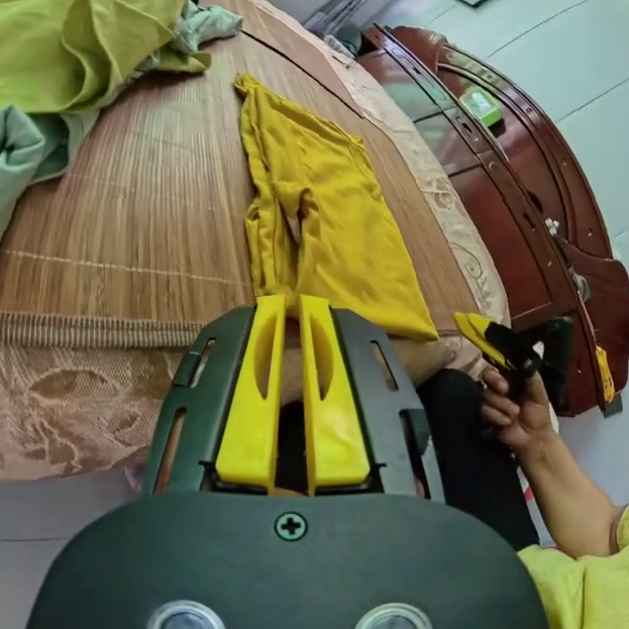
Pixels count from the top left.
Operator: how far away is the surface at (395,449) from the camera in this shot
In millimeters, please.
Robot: Approximately 68 mm.
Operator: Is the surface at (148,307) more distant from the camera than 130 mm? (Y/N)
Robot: Y.
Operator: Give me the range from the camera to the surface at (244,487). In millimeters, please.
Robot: Approximately 61 mm.
